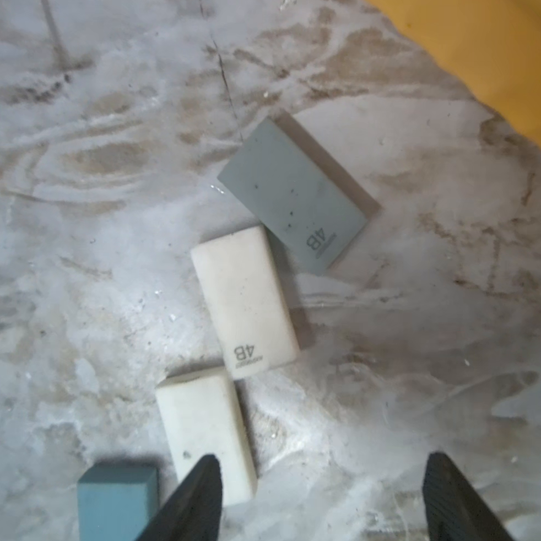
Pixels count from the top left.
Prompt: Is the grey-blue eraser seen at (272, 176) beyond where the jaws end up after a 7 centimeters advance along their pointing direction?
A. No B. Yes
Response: A

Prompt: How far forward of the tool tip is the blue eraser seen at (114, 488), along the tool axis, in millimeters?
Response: 19 millimeters

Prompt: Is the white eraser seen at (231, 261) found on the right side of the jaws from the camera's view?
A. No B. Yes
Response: A

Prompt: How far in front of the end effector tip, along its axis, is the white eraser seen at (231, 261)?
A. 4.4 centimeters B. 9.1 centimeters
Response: A

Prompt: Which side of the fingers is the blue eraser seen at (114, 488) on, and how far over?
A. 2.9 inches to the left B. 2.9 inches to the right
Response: A

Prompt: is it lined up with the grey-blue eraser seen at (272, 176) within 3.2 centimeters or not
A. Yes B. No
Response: B

